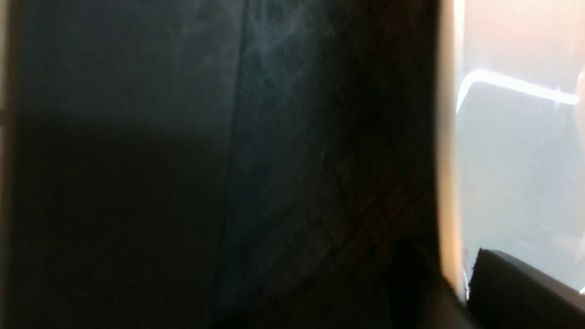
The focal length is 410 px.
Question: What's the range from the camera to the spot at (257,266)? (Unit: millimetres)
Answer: 102 millimetres.

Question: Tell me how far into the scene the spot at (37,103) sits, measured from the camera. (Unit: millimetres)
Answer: 66 millimetres.

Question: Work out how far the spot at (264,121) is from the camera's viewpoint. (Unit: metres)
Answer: 0.096 metres.

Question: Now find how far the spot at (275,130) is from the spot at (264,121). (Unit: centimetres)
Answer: 0.4 centimetres.

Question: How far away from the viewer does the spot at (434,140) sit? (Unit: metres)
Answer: 0.131 metres.

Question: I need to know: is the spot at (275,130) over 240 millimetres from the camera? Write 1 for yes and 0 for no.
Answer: 0

